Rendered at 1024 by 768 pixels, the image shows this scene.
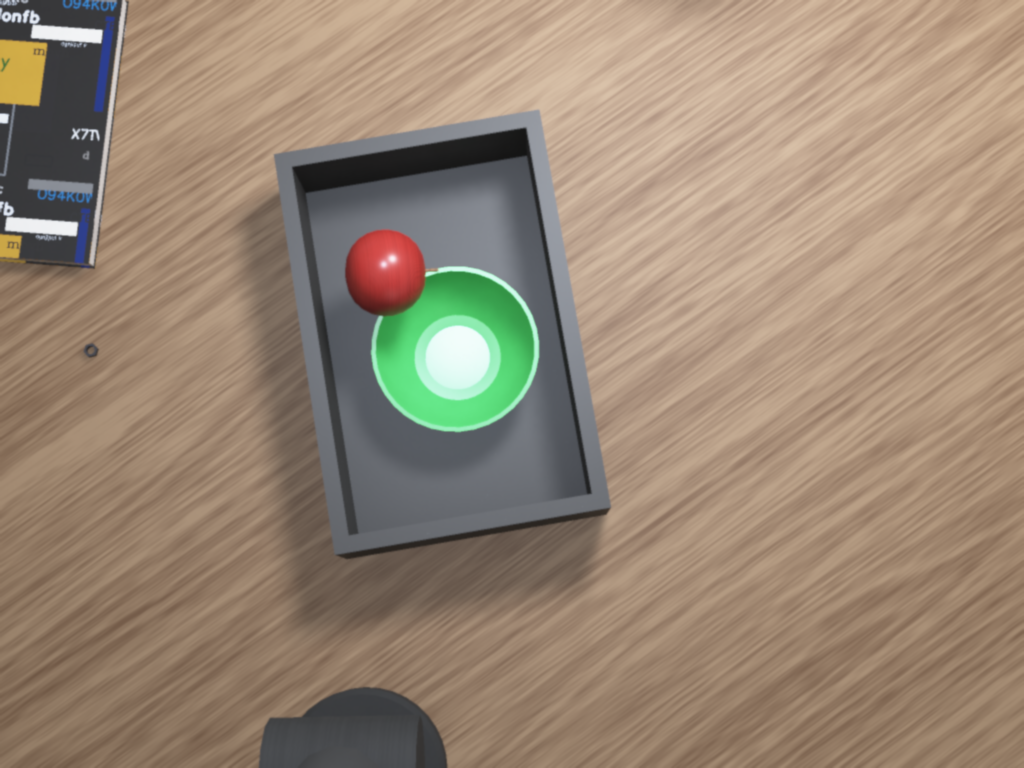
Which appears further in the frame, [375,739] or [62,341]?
[62,341]

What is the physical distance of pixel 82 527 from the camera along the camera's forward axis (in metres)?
1.199

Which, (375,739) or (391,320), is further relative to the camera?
(391,320)

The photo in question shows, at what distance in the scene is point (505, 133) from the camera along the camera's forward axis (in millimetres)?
1171

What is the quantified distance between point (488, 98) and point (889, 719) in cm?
56.8

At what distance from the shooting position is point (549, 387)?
1208 mm

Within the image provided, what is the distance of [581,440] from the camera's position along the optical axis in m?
1.141

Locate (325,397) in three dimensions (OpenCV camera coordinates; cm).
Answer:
(-13.5, 1.0, 113.6)

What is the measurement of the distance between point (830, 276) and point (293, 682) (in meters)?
0.516

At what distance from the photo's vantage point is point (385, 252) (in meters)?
1.118

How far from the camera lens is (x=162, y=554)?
3.920 ft

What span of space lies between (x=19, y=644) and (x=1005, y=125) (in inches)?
33.91

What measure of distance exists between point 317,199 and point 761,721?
1.722ft

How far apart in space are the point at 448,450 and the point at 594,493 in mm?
136

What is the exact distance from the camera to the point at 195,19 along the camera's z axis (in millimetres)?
1260

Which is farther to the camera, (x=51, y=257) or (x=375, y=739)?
(x=51, y=257)

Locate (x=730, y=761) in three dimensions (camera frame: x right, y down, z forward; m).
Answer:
(0.162, 0.280, 1.166)

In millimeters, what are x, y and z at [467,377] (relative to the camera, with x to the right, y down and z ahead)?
(-34, -5, 1206)

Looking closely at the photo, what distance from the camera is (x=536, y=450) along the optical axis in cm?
120.0

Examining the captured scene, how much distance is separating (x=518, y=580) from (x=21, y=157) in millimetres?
508

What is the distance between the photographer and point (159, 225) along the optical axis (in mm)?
1234
